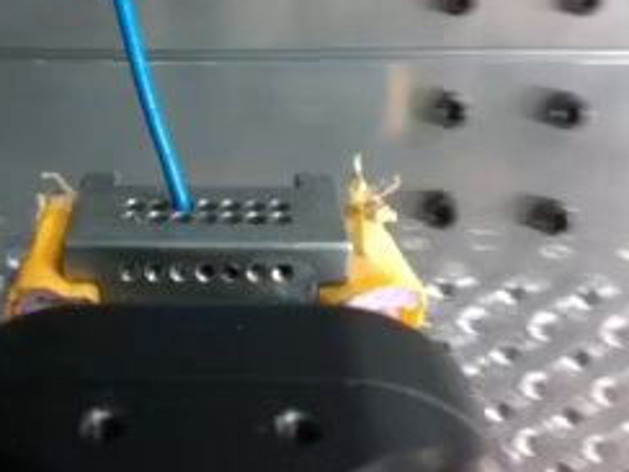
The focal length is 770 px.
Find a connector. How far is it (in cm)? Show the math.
Position in the image: (202, 230)
Opposite edges: (68, 237), (346, 237)
Span in the image = 346 - 68 = 278 px
True span ≈ 4.3 cm
Distance = focal length · true span / span in the image = 770 · 4.3 / 278 = 11.9 cm
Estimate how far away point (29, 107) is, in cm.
24.9
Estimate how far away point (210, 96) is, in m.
0.23
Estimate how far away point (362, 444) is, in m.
0.07
